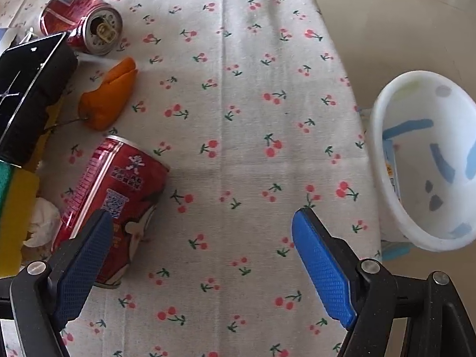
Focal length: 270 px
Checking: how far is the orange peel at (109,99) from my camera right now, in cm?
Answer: 20.4 centimetres
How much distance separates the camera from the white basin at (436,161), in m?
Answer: 0.282 metres
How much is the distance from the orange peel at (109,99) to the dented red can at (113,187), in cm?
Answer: 8.7 centimetres
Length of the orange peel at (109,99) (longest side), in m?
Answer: 0.058 metres
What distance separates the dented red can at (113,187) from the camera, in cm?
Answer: 14.4 centimetres
